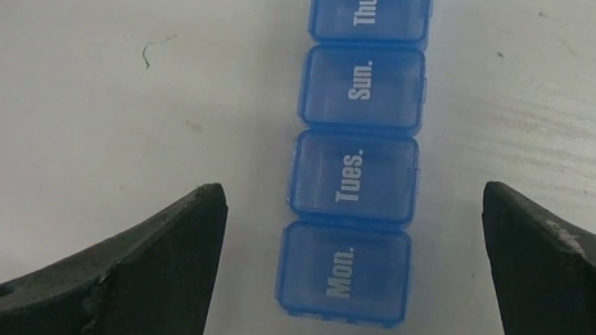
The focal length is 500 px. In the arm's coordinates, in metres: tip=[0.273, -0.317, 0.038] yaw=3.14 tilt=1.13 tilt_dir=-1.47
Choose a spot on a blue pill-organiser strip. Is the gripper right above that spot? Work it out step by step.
Blue pill-organiser strip: at (344, 270)
Going straight down, the gripper lands at: (353, 194)
Gap right in the image ≈ -0.002 m
Gap up in the image ≈ -0.022 m
Image right, in the arm's axes = (cos(yaw), sin(yaw)) = (cos(3.14), sin(3.14)) = (-1.000, 0.002)
Image up, in the arm's axes = (-sin(yaw), cos(yaw)) = (-0.002, -1.000)
Move = gap right × image right + gap up × image up = -0.002 × (-1.000, 0.002) + (-0.022) × (-0.002, -1.000) = (0.002, 0.022) m
New position = tip + move = (0.273, -0.317) + (0.002, 0.022) = (0.275, -0.295) m
Length of the move = √(0.002² + 0.022²) = 0.022 m
Lined up (within 0.02 m)? 0.022 ≥ 0.02, so no
